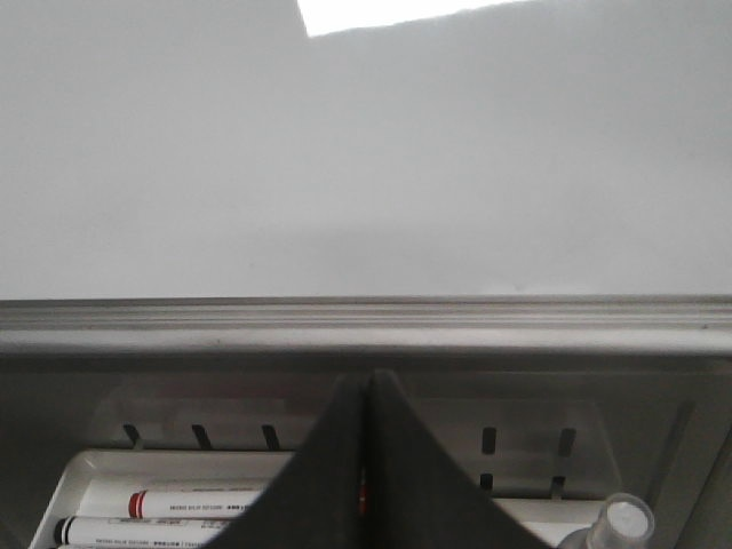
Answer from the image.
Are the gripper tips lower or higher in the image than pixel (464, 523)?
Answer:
higher
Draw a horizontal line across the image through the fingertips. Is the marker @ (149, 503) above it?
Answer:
no
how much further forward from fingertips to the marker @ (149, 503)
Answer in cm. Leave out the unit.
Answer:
15
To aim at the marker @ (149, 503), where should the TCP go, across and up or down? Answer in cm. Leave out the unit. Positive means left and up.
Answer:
[+12, -16]
